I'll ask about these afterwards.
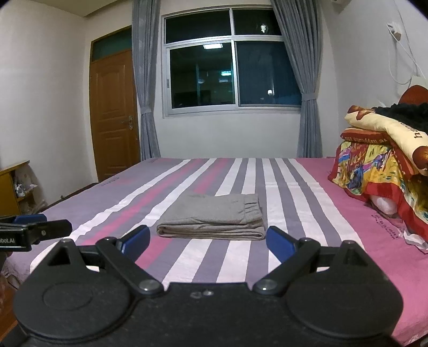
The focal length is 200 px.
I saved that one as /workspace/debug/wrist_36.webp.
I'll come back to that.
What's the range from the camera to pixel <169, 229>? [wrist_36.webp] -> about 0.52 m
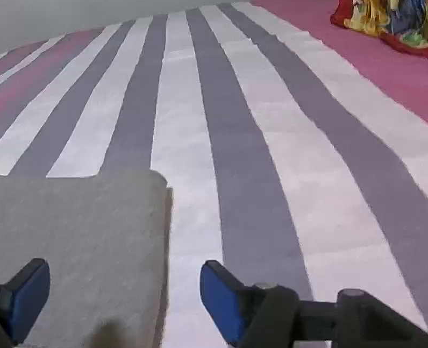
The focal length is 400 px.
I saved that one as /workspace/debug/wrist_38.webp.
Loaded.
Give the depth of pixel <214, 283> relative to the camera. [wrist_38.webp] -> about 0.12 m
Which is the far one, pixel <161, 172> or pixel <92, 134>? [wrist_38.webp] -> pixel <92, 134>
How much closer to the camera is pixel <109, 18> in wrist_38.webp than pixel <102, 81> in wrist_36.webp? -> 0.31 m
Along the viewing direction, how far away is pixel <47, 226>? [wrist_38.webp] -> about 0.27 m
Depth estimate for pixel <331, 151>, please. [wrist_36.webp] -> about 2.01 m
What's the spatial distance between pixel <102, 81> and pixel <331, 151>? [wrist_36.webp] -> about 3.10 m
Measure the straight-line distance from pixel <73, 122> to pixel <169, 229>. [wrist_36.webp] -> about 2.54 m
